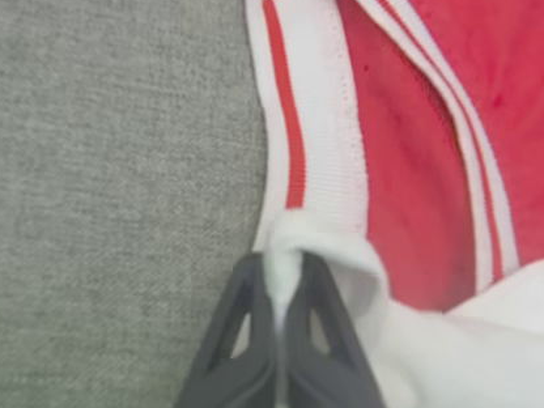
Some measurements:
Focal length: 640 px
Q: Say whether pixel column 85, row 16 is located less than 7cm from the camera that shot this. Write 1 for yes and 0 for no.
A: 0
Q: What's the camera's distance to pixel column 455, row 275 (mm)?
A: 137mm or so.
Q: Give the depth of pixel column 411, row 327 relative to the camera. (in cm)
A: Its depth is about 11.5cm.
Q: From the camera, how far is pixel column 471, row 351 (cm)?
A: I'd estimate 11.4cm.
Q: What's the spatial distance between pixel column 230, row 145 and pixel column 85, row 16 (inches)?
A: Straight line: 1.7in.
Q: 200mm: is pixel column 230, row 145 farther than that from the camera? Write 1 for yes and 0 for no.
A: 0
